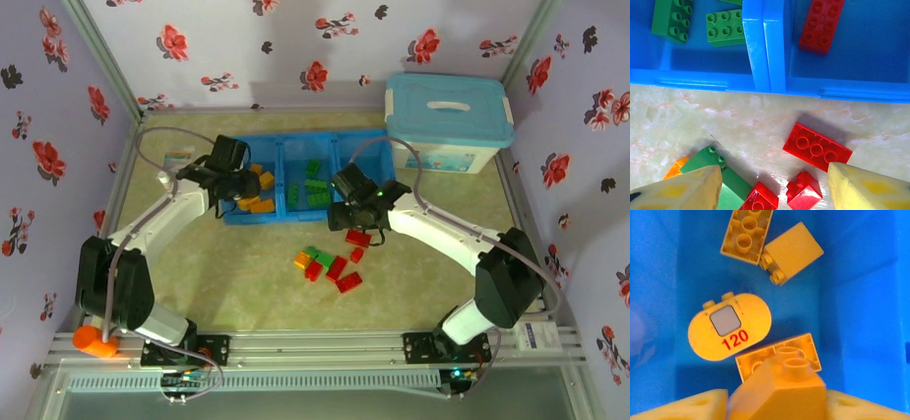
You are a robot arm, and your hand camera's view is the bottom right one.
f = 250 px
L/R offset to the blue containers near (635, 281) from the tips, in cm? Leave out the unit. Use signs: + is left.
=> +6.8
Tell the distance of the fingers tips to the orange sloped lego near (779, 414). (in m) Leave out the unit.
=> 0.020
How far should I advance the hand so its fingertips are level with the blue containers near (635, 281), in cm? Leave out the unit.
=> 4.4
